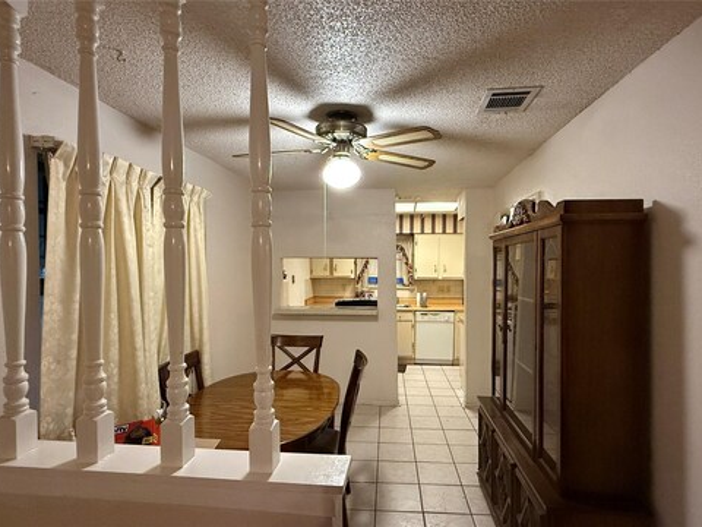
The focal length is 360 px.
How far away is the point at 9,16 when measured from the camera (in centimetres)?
84

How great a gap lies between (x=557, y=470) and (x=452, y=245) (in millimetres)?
4584

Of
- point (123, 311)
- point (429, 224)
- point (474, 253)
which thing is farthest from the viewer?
point (429, 224)

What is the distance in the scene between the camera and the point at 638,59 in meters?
1.43

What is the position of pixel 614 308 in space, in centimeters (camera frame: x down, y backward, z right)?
(18, -143, 108)

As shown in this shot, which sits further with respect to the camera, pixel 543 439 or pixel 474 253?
pixel 474 253

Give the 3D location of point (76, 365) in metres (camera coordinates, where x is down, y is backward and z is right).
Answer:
(0.44, -1.62, -1.19)

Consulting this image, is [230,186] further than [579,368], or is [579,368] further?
[230,186]

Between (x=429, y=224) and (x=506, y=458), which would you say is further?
(x=429, y=224)

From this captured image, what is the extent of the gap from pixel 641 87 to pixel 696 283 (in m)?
0.86

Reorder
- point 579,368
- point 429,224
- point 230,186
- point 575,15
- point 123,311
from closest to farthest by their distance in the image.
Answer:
1. point 575,15
2. point 579,368
3. point 123,311
4. point 230,186
5. point 429,224

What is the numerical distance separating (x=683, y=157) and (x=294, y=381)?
2.46 meters

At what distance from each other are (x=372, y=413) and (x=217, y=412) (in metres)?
2.19

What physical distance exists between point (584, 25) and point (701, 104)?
48 centimetres

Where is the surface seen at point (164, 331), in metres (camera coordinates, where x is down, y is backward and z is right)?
(0.41, -2.25, -1.13)

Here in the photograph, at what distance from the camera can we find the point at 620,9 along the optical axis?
1.15 metres

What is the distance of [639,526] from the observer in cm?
134

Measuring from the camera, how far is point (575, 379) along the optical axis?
56.1 inches

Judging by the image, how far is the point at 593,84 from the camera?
5.38 ft

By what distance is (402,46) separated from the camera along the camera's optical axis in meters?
1.37

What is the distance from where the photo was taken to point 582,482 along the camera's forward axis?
1421 millimetres

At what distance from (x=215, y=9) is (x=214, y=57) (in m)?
0.30

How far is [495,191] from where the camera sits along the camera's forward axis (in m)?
3.87
